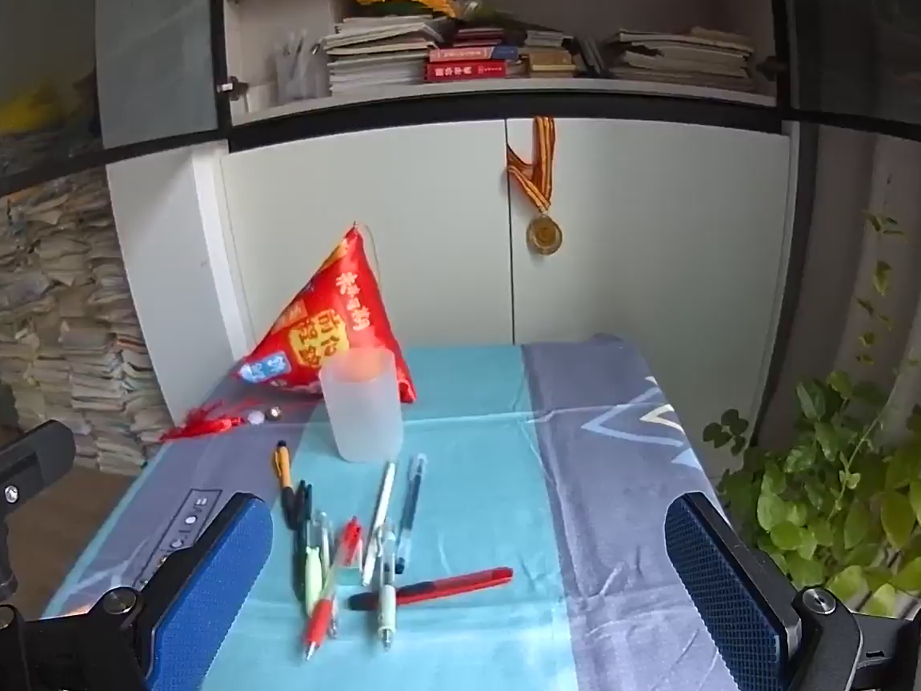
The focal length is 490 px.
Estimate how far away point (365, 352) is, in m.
0.481
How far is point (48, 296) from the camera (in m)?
0.976
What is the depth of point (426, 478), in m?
0.447
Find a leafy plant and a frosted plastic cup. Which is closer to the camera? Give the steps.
Leafy plant: at (845, 510), depth ~ 47.4 cm
Frosted plastic cup: at (361, 387), depth ~ 42.6 cm
Compare the depths: 42.6 < 47.4
Closer to the camera: frosted plastic cup
